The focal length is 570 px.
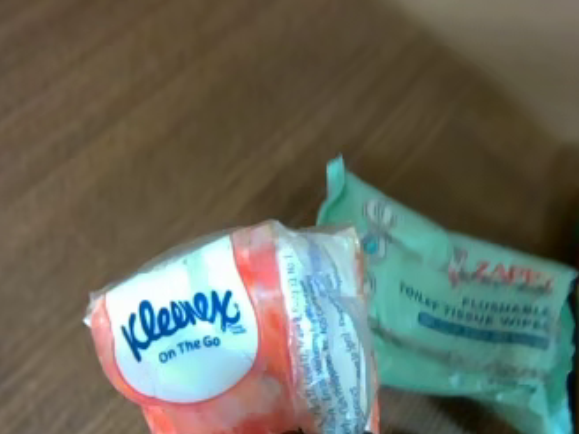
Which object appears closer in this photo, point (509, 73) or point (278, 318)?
point (278, 318)

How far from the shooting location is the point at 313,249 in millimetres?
89

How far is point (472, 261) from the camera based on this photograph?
224 millimetres

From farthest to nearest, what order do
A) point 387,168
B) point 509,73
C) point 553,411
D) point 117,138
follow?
1. point 509,73
2. point 387,168
3. point 117,138
4. point 553,411

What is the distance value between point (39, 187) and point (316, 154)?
112mm

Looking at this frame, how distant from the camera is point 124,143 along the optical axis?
0.237m

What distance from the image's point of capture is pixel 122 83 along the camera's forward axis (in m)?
0.246

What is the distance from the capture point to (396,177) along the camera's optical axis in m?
0.261

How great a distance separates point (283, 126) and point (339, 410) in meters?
0.188

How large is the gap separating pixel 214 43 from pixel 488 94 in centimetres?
14.0

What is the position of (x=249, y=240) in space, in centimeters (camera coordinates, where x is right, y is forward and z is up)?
(-0.6, 8.8, -0.4)

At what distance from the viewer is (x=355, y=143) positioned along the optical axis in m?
0.263

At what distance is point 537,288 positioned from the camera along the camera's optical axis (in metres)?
0.223

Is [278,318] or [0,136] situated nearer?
[278,318]

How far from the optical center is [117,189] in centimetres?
22.9

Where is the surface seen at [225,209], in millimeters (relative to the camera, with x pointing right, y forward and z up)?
(-26, 236, 3)

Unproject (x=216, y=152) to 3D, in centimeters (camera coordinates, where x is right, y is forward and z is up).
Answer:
(-3.0, 24.5, 2.7)

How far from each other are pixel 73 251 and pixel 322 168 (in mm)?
107

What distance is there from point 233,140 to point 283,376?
17.2 centimetres

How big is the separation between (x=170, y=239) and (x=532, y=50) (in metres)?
0.190

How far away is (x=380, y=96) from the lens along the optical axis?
276 mm

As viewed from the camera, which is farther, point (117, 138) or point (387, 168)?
point (387, 168)

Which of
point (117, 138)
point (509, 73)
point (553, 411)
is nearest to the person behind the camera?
point (553, 411)
